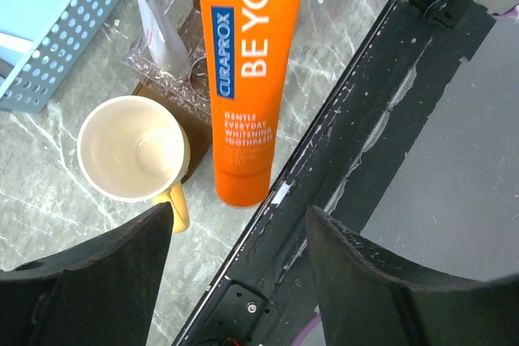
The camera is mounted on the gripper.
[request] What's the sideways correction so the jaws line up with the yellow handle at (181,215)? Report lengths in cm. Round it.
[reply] Around 5 centimeters left.
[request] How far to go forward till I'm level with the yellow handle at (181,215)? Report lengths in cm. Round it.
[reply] Estimated 6 centimeters.
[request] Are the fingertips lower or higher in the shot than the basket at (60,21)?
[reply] The fingertips are lower in the shot.
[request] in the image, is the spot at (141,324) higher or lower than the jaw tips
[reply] The spot at (141,324) is lower in the image.
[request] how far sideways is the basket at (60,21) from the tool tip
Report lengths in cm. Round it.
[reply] Should be 17 centimeters left.
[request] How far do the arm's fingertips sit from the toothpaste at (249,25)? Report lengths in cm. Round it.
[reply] 8 centimeters.
